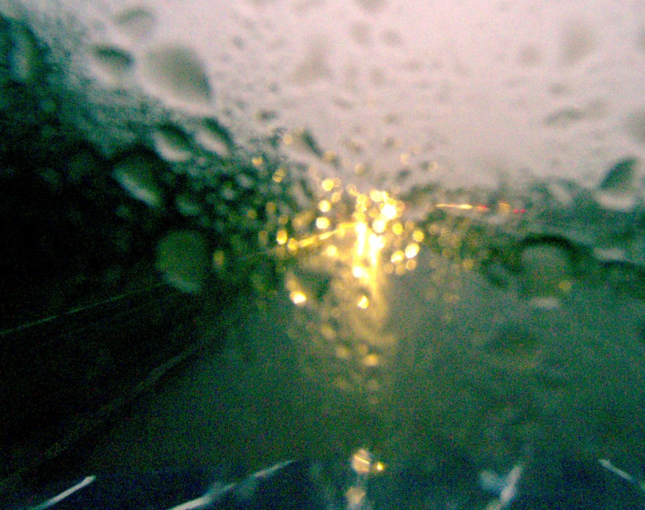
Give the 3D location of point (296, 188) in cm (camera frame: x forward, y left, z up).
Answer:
(6835, 367, 980)

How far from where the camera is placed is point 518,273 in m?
13.8

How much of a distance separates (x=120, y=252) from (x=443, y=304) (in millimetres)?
12130

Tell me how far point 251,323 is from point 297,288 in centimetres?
399

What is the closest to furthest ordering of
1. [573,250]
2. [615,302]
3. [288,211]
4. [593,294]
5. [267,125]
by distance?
1. [615,302]
2. [593,294]
3. [573,250]
4. [267,125]
5. [288,211]

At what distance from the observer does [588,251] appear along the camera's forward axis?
14131 mm

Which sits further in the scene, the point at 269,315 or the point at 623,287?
the point at 623,287

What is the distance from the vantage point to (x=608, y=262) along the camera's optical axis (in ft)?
40.6

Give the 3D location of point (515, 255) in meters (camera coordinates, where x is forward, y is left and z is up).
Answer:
(19.98, -8.59, -0.02)

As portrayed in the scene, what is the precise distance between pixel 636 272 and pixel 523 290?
4355 millimetres

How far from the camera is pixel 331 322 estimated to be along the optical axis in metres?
7.86

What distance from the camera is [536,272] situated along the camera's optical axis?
14118 millimetres

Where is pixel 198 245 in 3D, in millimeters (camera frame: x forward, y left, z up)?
(25202, 6438, 571)

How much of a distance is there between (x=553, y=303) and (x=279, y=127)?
55.1 meters

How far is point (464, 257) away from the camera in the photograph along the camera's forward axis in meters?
19.8

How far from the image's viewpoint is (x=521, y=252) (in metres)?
20.3

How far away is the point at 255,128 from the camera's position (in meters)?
59.2

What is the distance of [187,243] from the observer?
22548 mm

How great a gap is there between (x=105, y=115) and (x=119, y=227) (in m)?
5.88

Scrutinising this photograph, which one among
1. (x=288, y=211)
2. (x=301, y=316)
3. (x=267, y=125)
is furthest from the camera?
(x=288, y=211)

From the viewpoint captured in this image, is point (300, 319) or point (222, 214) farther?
point (222, 214)

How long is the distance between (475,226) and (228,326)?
1322 inches

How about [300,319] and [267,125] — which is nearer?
[300,319]
